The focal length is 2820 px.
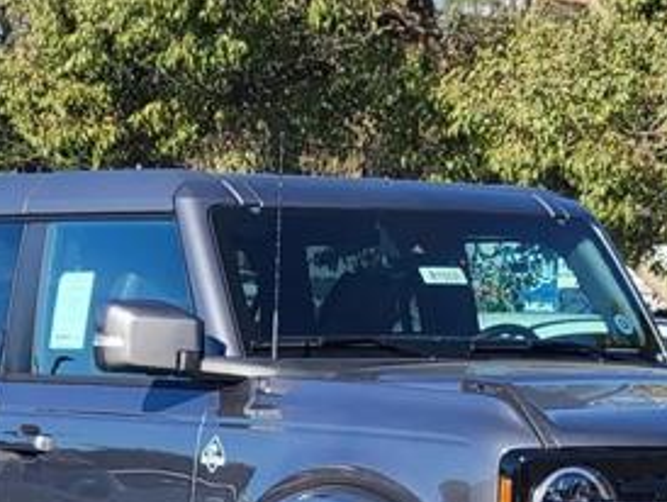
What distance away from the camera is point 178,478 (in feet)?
26.3

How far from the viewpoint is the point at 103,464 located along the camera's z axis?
8.30m

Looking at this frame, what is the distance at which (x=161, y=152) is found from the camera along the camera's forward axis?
29.2 meters

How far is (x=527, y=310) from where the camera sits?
8914 mm

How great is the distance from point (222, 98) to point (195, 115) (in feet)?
1.07

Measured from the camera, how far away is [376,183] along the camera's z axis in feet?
29.5

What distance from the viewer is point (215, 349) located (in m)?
8.24

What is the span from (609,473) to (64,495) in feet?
6.65

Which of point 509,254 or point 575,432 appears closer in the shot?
point 575,432

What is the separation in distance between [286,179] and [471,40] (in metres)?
20.8

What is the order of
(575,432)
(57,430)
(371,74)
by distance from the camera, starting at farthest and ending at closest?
(371,74), (57,430), (575,432)

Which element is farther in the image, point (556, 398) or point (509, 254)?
point (509, 254)

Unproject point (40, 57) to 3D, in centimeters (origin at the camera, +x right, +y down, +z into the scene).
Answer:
(-304, -200, 2949)

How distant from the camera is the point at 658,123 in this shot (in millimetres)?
23129

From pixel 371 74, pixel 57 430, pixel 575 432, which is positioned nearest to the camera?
pixel 575 432

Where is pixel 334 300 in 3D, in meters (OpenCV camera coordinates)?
(0.00, 0.15, 8.51)

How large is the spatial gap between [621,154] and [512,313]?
1409cm

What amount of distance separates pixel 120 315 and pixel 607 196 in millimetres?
15151

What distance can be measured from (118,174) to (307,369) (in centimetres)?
116

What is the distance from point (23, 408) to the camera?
870 centimetres

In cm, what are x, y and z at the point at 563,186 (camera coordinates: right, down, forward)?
(202, -57, 2479)

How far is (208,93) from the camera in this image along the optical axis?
2888 centimetres
